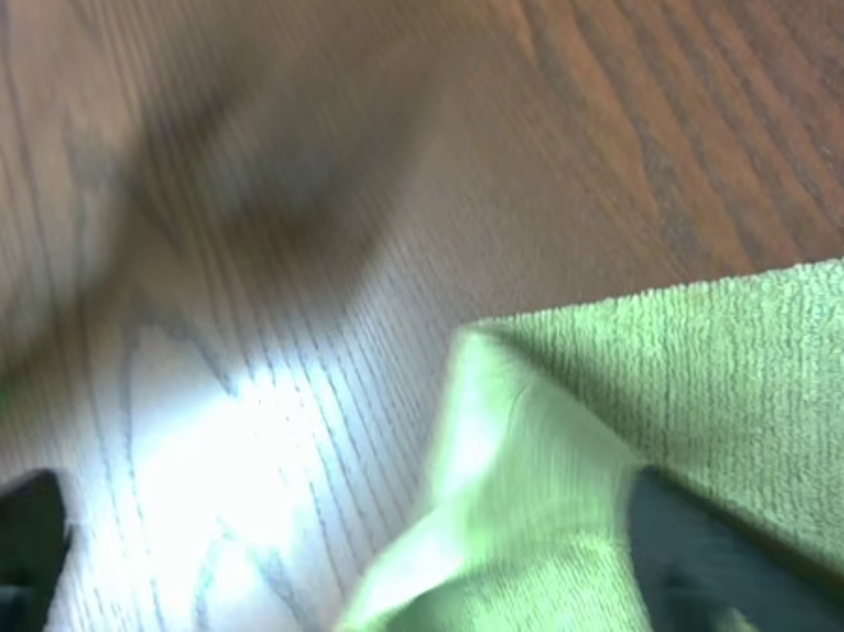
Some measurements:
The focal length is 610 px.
Would you say the light green cloth @ (753, 381) is less than 10 cm from the gripper's fingertips?
no

